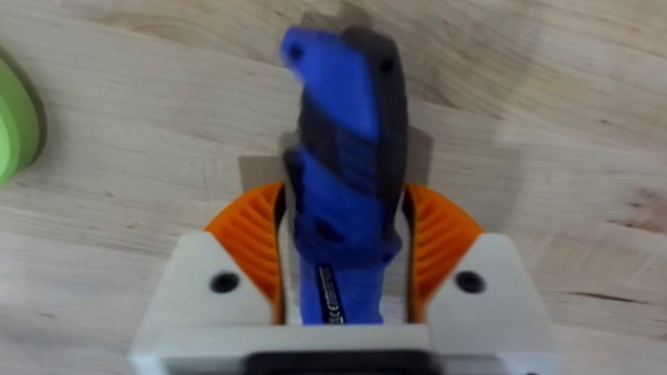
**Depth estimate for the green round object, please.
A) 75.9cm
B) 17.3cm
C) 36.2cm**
B

